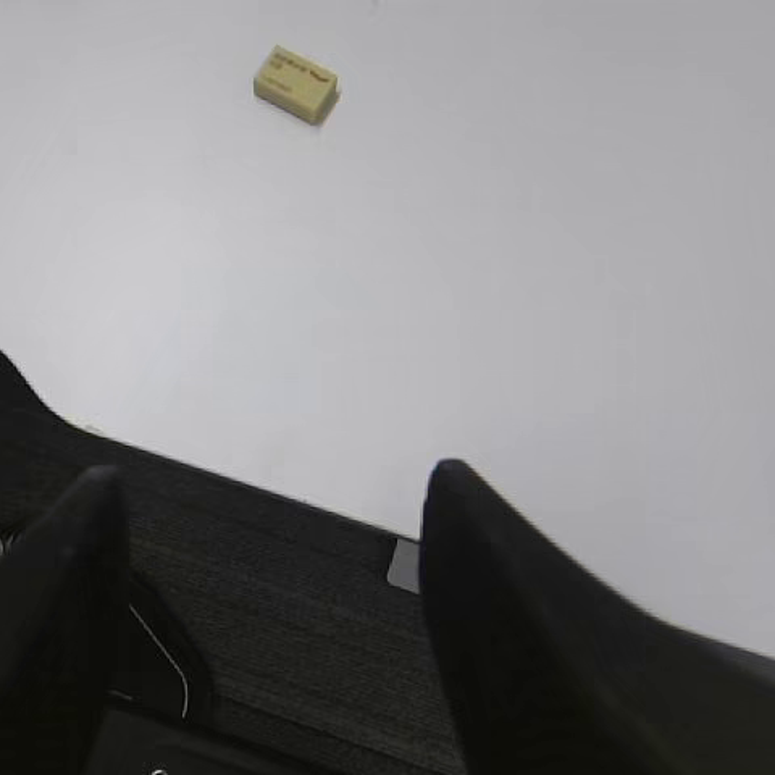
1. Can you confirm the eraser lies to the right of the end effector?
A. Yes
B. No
A
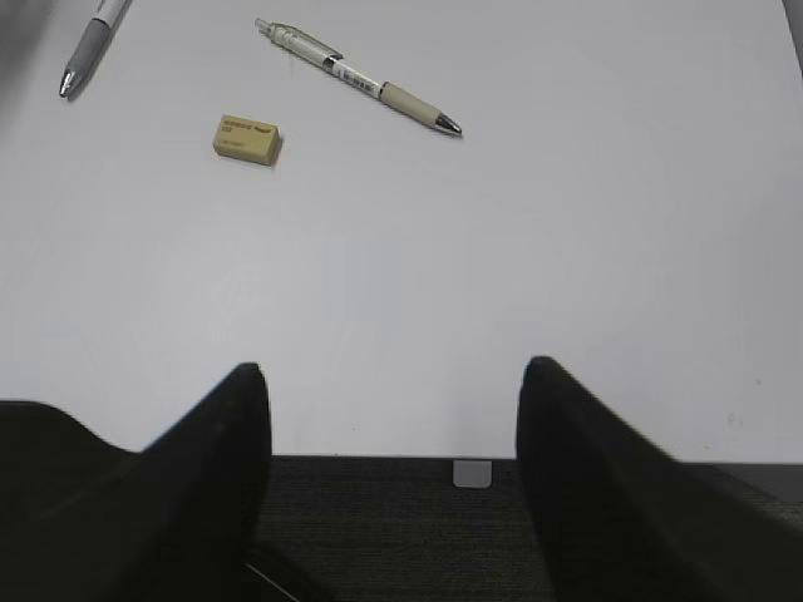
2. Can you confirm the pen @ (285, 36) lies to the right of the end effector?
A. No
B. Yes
A
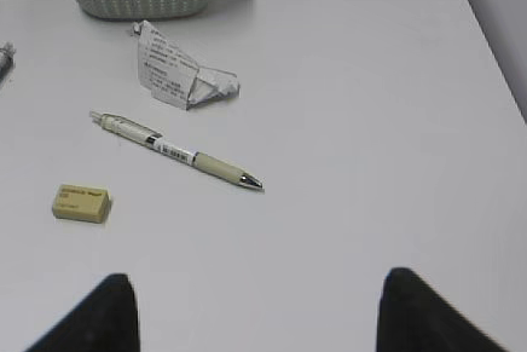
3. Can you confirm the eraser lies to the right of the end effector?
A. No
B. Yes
A
